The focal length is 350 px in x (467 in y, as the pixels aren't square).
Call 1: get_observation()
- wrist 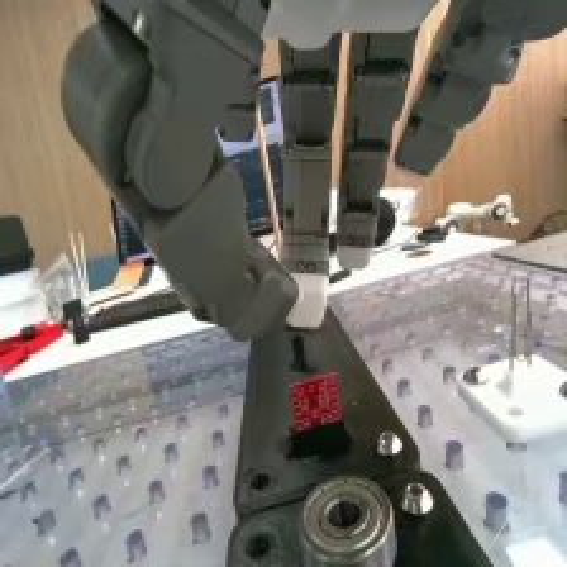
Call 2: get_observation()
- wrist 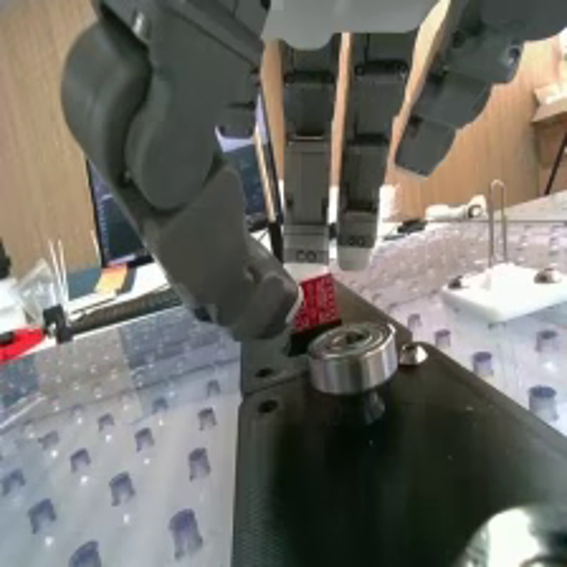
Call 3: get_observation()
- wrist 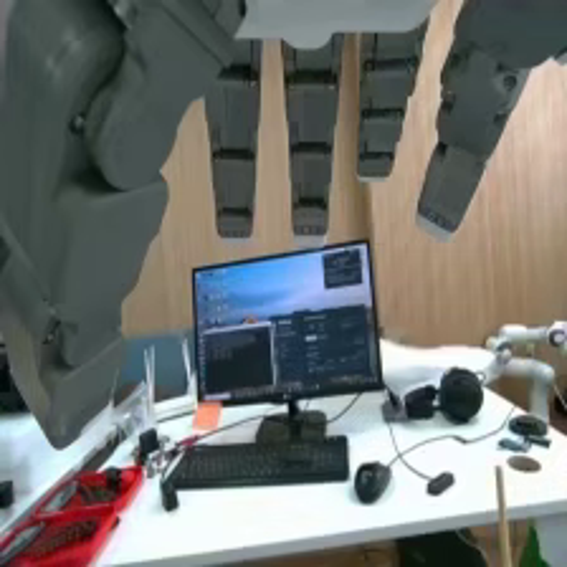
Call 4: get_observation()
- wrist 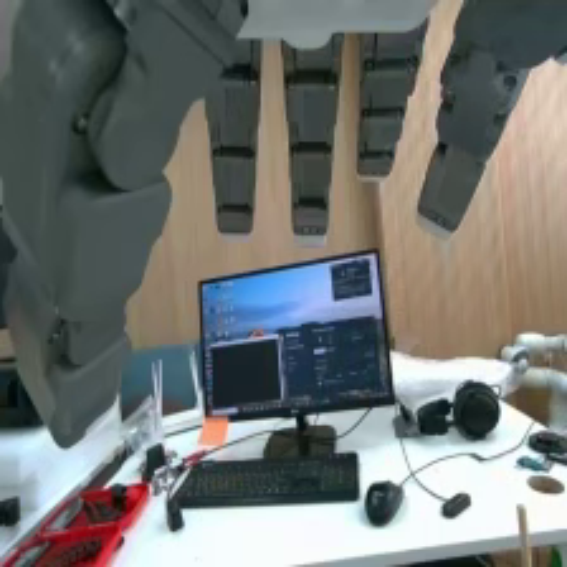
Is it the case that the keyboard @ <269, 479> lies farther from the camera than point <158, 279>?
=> no
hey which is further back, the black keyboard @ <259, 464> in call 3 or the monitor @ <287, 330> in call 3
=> the monitor
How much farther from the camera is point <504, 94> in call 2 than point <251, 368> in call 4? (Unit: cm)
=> 161.1 centimeters
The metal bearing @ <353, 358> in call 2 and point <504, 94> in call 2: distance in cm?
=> 320.7 centimeters
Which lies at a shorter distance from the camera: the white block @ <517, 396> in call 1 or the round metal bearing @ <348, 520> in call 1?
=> the round metal bearing
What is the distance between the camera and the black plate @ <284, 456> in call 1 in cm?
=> 14.1 centimeters
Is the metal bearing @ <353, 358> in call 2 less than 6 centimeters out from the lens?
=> no
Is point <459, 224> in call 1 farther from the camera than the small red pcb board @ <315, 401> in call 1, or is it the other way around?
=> point <459, 224> in call 1
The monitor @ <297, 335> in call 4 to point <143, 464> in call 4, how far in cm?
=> 53.5 centimeters
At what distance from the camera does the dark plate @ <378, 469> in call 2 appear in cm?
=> 7.5 centimeters
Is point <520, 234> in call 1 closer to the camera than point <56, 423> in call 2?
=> no
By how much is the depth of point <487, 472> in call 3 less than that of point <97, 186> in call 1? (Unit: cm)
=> 185.5 centimeters
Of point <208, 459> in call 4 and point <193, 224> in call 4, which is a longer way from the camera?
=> point <193, 224> in call 4
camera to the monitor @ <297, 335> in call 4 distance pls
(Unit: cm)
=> 98.9 centimeters
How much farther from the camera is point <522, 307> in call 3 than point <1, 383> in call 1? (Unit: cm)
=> 214.0 centimeters
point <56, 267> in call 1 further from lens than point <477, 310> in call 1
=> yes
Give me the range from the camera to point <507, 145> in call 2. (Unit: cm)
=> 265.3 centimeters
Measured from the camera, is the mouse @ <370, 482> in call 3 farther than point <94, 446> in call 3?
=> no
